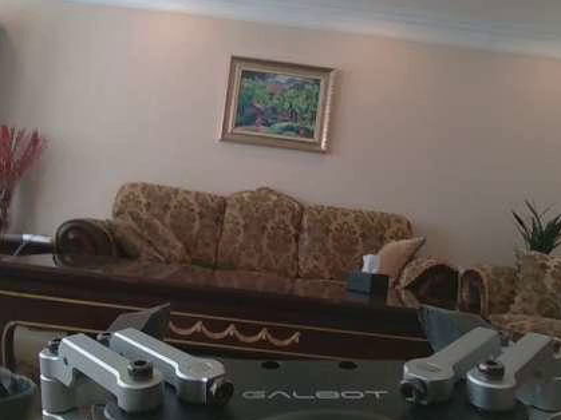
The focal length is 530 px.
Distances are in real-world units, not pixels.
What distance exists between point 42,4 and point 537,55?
145.95 inches

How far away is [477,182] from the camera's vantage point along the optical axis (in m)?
3.82

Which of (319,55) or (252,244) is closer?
(252,244)

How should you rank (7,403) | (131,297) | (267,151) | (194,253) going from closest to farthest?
(7,403) < (131,297) < (194,253) < (267,151)

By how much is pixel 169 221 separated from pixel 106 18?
1632 millimetres

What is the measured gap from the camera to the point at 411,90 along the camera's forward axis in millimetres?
3840

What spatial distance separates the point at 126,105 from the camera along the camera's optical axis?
373.6 cm

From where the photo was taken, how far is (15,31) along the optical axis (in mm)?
3719

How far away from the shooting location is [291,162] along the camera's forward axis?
3.77 meters

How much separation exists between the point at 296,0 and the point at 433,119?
133.7 centimetres

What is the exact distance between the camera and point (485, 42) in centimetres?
389.0

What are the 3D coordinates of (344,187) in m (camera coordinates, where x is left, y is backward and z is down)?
(-0.462, -3.775, -0.162)

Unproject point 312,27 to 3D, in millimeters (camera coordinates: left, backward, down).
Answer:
(-238, -3837, -1358)

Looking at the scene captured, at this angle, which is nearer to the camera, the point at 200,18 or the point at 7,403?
the point at 7,403

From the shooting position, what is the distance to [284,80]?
3.79 meters

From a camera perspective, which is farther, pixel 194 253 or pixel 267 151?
pixel 267 151

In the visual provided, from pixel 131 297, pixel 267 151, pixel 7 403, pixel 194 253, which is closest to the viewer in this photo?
pixel 7 403

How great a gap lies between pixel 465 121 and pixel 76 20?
2.95 m

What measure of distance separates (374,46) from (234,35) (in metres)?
1.03

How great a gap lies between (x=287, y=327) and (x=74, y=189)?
253.2cm

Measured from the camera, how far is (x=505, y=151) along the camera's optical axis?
3844 mm

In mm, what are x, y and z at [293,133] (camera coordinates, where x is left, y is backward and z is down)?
(-97, -3779, -560)

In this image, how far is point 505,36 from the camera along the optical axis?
389.9 centimetres
